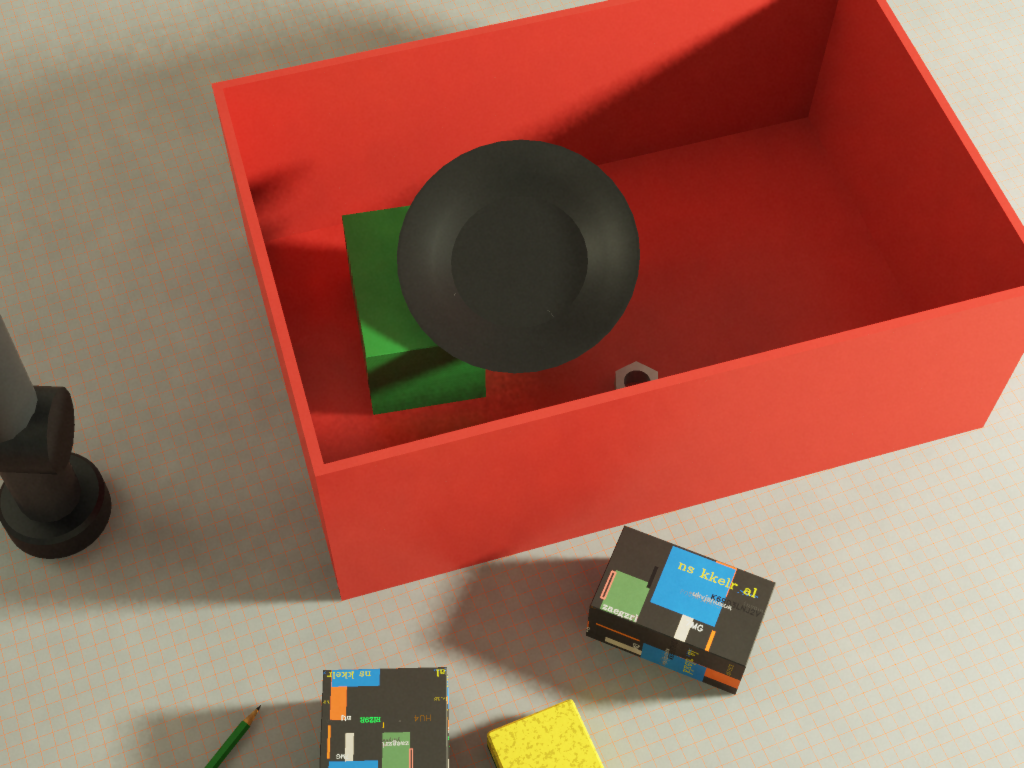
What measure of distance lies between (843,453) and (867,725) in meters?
0.241

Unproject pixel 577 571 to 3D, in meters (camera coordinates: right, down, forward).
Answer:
(0.056, 0.161, 1.284)

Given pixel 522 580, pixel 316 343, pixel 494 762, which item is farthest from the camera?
pixel 316 343

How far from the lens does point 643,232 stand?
1476 mm

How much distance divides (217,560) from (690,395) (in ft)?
1.438

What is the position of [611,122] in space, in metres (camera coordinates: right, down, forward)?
(0.098, -0.257, 1.472)

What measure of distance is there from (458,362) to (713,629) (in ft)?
1.060

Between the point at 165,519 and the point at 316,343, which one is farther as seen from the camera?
the point at 316,343

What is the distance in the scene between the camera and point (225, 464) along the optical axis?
1.337 meters

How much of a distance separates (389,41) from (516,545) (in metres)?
0.624

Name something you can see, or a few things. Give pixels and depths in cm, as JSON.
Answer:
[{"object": "plate", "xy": [518, 256], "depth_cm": 130.8}]

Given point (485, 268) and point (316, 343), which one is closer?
point (485, 268)

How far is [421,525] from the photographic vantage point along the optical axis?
1.195m

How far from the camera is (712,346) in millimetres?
1405

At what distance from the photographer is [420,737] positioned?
3.733 ft

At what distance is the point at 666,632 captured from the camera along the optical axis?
1.188 meters

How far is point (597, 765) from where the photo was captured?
1.166m

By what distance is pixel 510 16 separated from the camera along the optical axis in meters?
1.637
